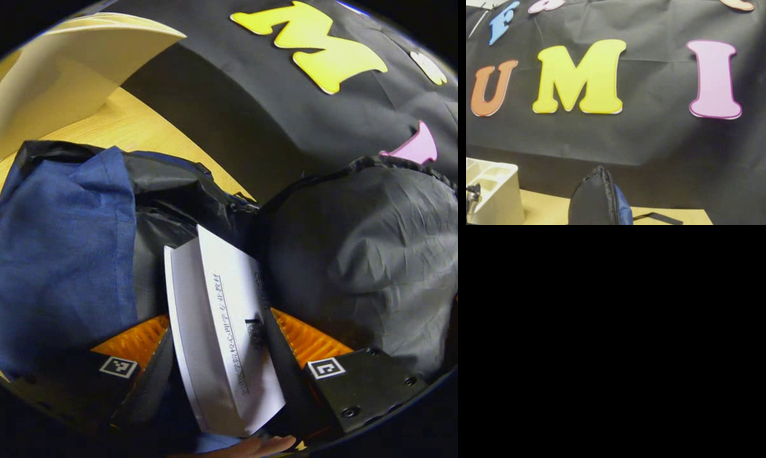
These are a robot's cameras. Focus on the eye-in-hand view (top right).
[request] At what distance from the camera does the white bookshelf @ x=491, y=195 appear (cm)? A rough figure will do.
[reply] Looks like 31cm.
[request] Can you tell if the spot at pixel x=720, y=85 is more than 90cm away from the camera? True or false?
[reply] false
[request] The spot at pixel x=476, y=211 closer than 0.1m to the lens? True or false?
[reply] false
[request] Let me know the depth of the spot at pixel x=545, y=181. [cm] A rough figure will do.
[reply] The camera is 64cm from the spot at pixel x=545, y=181.
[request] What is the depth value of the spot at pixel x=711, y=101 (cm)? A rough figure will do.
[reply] About 51cm.
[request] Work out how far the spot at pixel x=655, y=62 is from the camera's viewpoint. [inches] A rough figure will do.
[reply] It's 23in away.
